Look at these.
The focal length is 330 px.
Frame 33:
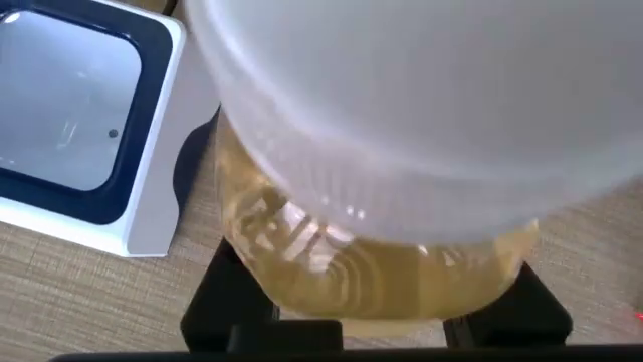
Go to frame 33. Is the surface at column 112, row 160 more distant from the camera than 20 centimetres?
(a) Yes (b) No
b
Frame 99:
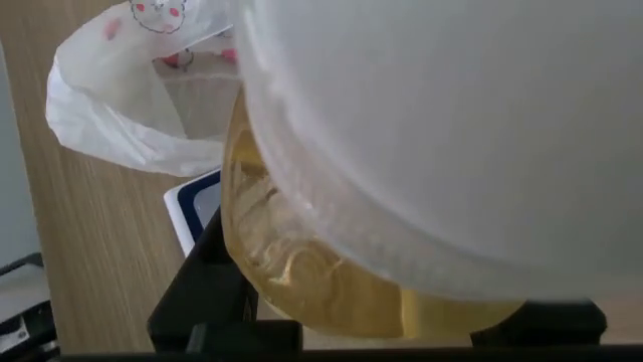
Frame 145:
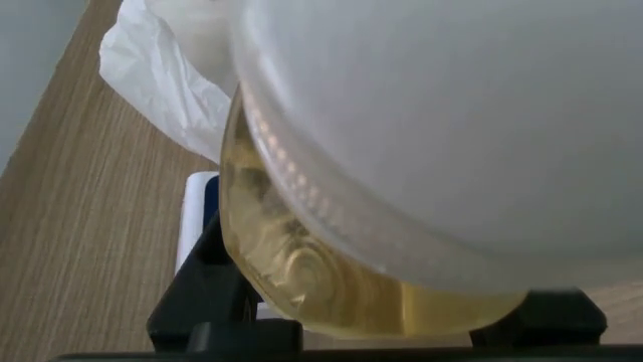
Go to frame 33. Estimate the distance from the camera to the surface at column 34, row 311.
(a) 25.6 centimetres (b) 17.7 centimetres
b
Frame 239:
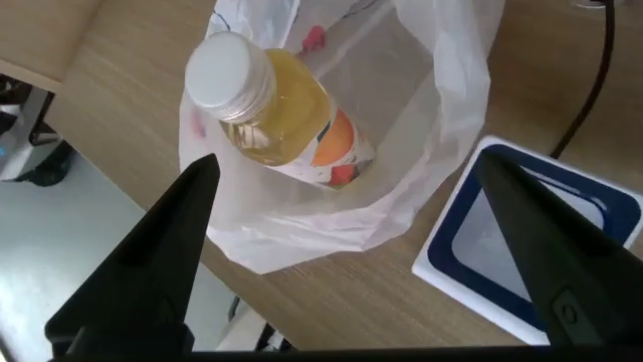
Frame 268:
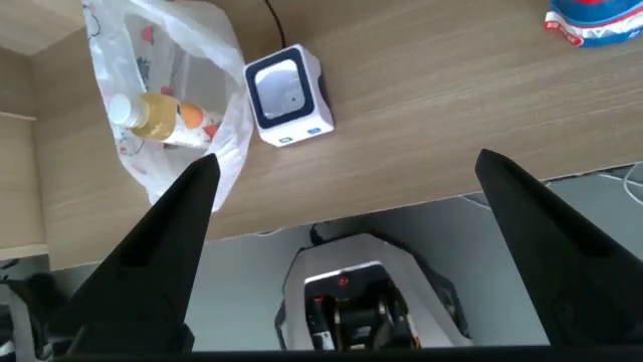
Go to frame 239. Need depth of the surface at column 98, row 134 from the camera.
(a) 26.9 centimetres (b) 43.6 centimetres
b
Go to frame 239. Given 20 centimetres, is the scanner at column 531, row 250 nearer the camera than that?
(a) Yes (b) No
a
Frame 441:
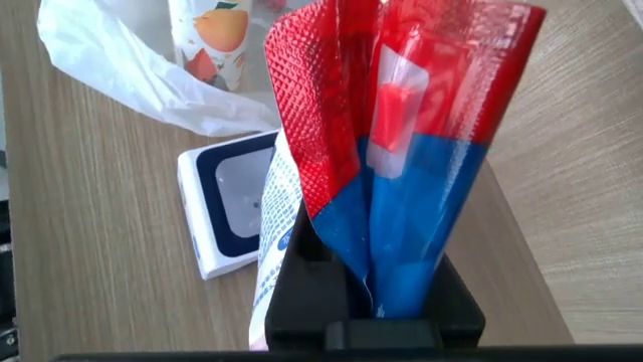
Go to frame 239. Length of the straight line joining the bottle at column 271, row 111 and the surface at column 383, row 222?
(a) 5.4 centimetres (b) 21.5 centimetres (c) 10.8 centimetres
c
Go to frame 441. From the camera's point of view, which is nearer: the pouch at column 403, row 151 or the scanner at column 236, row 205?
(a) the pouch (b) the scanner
a
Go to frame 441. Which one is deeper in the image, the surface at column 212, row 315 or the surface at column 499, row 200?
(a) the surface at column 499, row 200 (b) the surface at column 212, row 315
a
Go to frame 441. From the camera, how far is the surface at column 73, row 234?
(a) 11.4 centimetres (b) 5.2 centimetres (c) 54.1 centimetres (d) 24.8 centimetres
d
